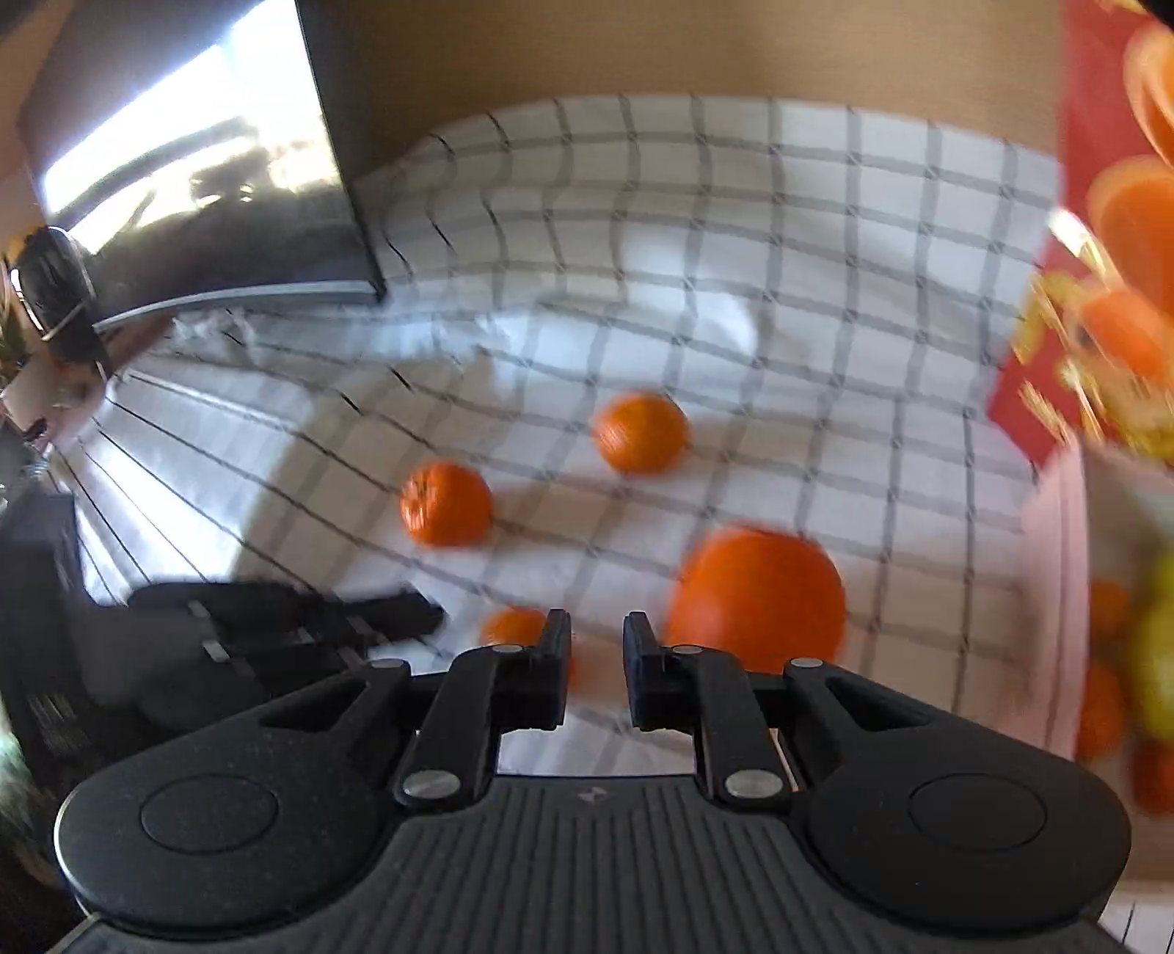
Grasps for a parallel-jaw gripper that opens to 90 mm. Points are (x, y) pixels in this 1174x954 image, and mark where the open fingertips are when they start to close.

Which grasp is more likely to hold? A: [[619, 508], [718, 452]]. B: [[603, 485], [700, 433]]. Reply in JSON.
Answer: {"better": "B", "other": "slips"}

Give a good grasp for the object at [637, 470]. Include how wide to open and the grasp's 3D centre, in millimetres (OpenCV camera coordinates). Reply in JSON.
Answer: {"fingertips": [[573, 459], [717, 443]], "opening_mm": 79, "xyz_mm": [28, -24, 297]}

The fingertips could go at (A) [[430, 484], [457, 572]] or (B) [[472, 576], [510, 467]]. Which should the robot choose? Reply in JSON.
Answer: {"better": "A", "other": "slips"}

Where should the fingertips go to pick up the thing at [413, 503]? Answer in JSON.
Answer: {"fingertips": [[428, 585], [468, 464]]}

